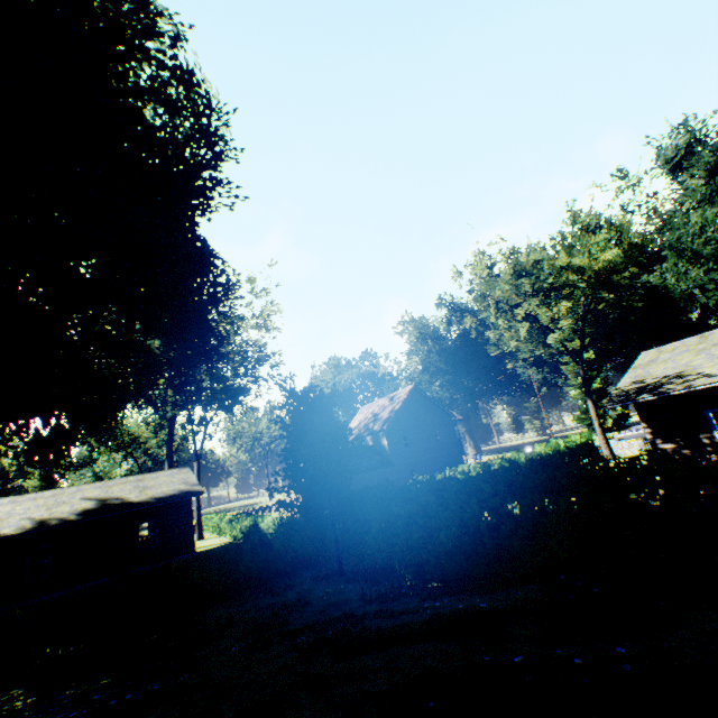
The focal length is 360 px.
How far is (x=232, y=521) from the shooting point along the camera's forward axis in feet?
107

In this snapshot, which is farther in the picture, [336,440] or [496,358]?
[496,358]

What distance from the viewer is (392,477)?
118 ft

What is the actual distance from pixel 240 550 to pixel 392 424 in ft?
75.8

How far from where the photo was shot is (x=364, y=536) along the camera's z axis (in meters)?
15.4

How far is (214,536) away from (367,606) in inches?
1283

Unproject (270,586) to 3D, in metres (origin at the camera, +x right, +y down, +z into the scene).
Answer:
(-3.87, 9.98, 15.77)

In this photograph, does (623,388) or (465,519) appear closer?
(465,519)

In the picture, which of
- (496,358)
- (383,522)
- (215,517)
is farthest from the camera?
(496,358)

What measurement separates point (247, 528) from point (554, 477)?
86.3ft

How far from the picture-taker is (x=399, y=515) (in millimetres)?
13641

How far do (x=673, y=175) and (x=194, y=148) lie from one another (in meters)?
61.4

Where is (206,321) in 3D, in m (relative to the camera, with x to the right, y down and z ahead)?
(-8.36, -2.07, 19.75)

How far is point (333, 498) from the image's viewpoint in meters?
14.9

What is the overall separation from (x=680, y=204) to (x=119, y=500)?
72100mm

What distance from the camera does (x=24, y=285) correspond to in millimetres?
11336

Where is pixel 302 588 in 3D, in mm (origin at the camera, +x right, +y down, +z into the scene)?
(-2291, 9276, 14516)

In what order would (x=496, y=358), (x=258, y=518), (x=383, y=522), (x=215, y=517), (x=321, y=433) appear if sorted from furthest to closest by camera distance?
(x=496, y=358) > (x=215, y=517) > (x=258, y=518) > (x=321, y=433) > (x=383, y=522)

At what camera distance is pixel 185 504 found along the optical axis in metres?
23.4

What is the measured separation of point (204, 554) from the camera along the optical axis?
644 inches

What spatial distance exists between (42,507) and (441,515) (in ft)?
78.4

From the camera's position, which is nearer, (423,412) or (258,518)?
(258,518)

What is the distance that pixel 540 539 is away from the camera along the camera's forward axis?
8.62 metres
